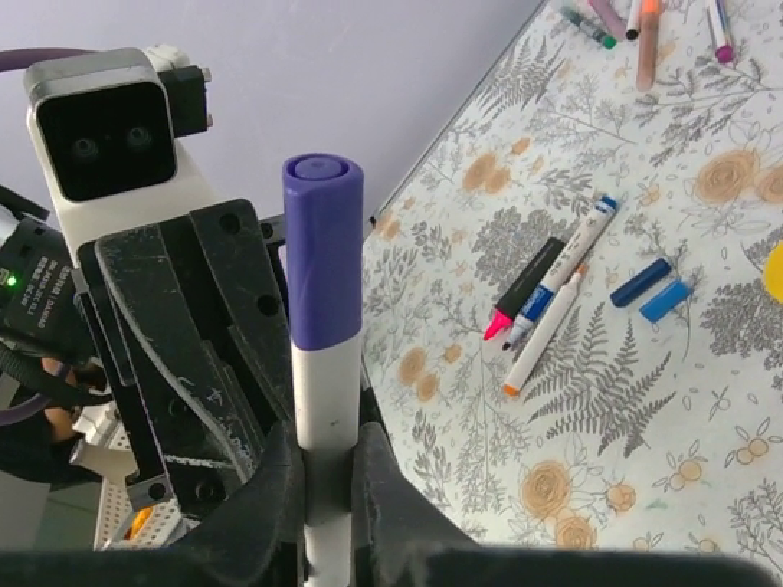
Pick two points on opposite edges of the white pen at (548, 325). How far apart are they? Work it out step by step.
Actual span: about 11.4 cm
Endpoints: (508, 393), (585, 264)
Span in pixels = sqrt((585 - 508)^2 + (393 - 264)^2) = 150 px
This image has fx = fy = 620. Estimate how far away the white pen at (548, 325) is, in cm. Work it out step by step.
Depth = focal length * actual span / span in pixels = 620 * 11.4 / 150 = 47.1 cm
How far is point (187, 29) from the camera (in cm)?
73.2
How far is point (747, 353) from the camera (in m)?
0.347
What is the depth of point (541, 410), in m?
0.453
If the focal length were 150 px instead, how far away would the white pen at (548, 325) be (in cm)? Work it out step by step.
Depth = focal length * actual span / span in pixels = 150 * 11.4 / 150 = 11.4 cm
